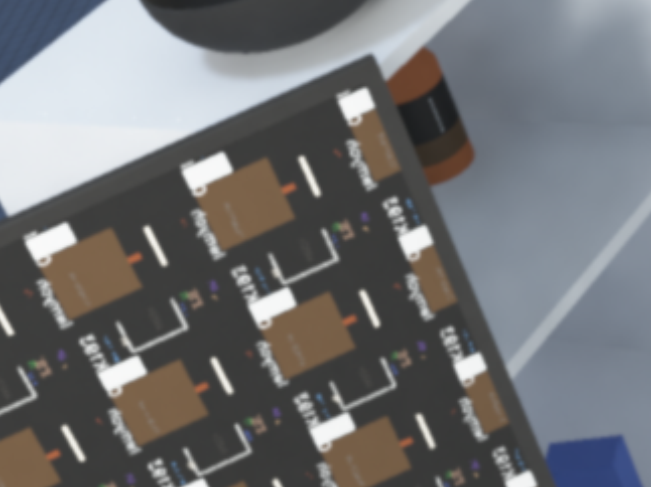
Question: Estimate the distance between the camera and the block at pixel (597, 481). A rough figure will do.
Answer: 1199 millimeters.

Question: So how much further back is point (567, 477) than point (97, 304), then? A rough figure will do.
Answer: 382 millimeters.

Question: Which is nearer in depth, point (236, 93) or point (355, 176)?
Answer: Point (355, 176).

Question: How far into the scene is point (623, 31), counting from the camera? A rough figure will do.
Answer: 1178 millimeters.

